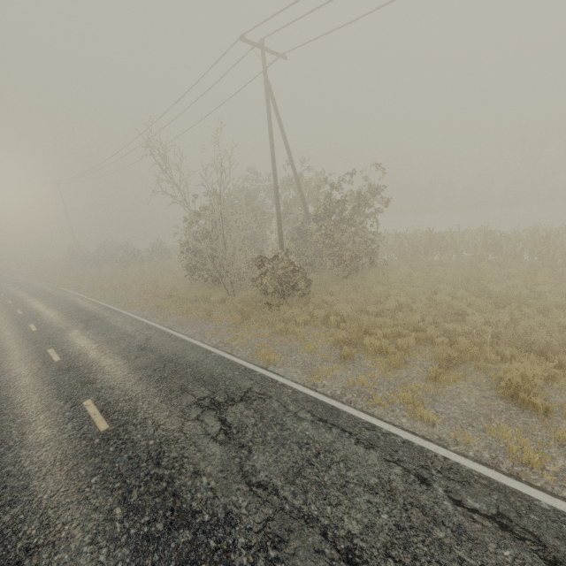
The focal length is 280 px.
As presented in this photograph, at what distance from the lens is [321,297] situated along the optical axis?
1319cm

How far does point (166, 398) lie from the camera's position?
7223 mm

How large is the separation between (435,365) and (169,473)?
6288 mm

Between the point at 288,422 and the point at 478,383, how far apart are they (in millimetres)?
4436

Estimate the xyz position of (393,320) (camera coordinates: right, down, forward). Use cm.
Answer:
(415, 141, 1059)

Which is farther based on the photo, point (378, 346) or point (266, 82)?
point (266, 82)

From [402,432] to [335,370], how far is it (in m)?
2.47

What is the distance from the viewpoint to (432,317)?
973 cm

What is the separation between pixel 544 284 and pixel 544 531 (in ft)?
34.9

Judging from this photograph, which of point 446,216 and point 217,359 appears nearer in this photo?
point 217,359

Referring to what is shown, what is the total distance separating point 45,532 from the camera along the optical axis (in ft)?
14.3

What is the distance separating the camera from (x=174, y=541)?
3.96 meters

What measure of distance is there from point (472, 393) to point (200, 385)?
655cm

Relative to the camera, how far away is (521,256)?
1439 cm

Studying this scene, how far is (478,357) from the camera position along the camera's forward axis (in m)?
7.55

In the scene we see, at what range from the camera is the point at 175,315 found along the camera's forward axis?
14.3m

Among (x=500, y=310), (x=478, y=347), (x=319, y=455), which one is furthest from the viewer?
(x=500, y=310)

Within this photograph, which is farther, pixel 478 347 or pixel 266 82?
pixel 266 82

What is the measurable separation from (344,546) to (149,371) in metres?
7.04

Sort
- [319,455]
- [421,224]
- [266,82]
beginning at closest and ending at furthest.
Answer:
1. [319,455]
2. [266,82]
3. [421,224]

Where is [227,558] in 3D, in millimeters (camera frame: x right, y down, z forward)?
(-718, 3576, 3674)

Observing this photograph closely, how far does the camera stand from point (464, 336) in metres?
8.06
